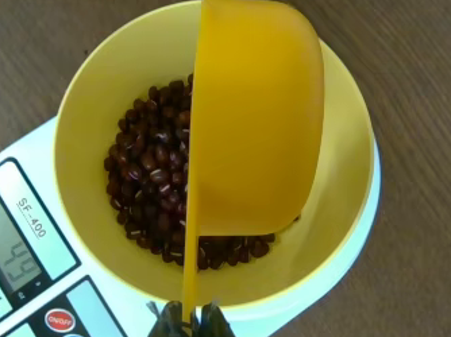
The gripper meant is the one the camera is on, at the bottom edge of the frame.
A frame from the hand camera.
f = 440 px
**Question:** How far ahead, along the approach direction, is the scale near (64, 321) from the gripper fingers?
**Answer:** Looks like 8.9cm.

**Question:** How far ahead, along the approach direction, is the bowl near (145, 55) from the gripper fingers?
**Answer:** Looks like 11.9cm.

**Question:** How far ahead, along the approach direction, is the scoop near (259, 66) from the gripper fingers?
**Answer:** Looks like 4.0cm.

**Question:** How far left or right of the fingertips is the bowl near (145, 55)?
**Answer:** 2.3cm to the left, more or less.

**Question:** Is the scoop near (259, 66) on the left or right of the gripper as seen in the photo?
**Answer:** Right.

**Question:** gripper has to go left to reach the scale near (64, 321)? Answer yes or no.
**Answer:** Yes.

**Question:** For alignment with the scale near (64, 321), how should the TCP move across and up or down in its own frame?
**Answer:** It's 6.5cm to the left and 8.6cm down.

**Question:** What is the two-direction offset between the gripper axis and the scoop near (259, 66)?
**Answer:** Move 1.6cm to the right and 4.8cm up.

